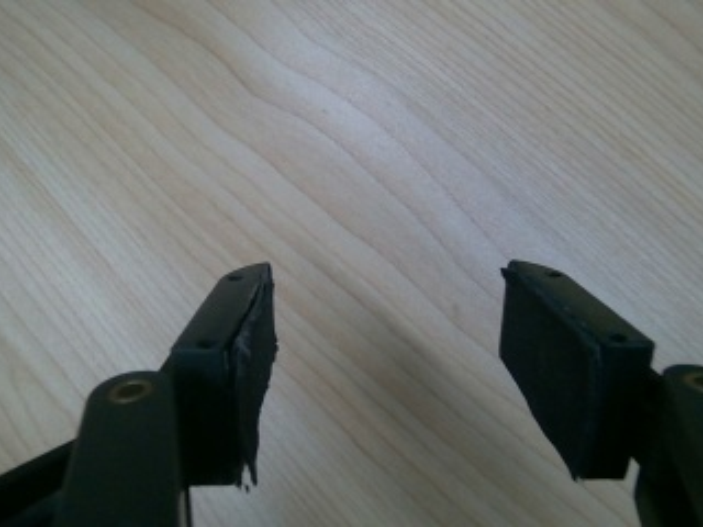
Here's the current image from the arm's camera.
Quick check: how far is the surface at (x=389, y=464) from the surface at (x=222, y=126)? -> 11 cm.
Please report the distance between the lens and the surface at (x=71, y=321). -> 14 cm.
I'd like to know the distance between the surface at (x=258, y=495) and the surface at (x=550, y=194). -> 12 cm.
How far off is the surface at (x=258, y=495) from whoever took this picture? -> 13 cm.
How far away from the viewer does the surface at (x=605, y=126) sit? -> 15 cm.
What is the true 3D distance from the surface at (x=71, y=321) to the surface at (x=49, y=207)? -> 4 cm.
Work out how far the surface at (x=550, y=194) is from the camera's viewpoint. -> 15 cm.
